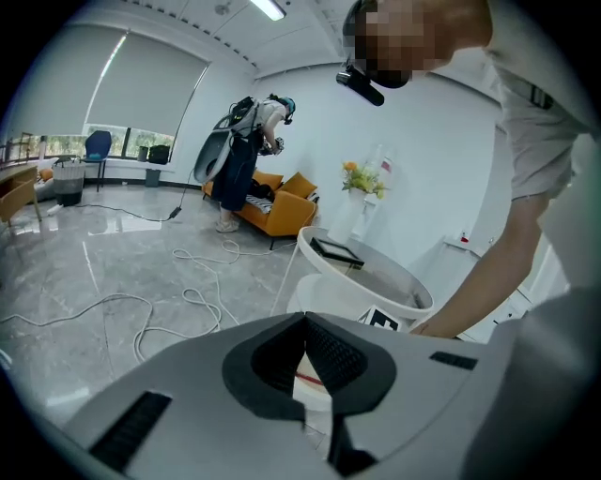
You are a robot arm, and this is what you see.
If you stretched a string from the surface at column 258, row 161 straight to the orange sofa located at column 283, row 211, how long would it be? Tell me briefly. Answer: Roughly 4.9 ft in a straight line.
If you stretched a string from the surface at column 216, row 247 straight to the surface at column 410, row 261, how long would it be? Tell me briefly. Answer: Roughly 5.8 ft in a straight line.
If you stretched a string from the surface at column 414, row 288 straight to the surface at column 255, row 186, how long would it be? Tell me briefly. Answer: Roughly 5.2 ft in a straight line.
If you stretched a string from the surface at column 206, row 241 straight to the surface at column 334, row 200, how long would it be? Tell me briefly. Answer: Roughly 4.4 ft in a straight line.
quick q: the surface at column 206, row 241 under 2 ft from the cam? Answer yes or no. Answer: No
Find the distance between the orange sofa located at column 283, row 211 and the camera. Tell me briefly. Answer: Around 3.9 ft.
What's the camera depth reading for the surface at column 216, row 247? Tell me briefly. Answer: I'd estimate 3.2 ft.
